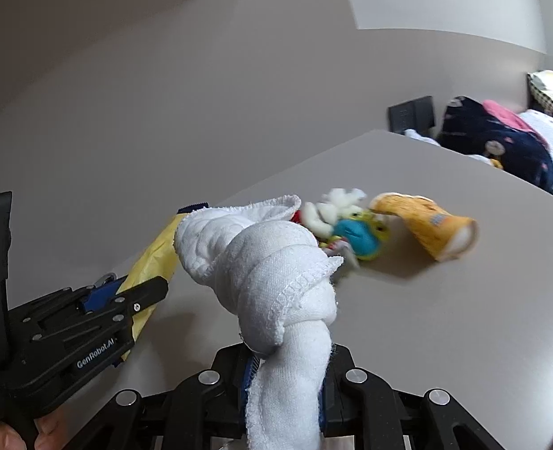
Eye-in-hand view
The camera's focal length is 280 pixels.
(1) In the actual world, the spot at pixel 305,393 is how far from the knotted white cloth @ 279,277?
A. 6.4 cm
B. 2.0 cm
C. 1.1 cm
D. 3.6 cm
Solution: D
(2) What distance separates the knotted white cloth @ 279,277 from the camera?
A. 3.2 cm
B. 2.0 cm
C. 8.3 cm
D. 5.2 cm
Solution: C
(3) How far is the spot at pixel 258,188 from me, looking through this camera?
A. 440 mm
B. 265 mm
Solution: A
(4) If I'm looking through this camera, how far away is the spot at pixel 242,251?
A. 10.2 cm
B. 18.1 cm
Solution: A
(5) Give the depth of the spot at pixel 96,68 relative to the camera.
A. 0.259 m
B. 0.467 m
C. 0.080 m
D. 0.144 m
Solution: A
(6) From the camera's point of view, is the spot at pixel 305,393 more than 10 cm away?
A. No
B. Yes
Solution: A
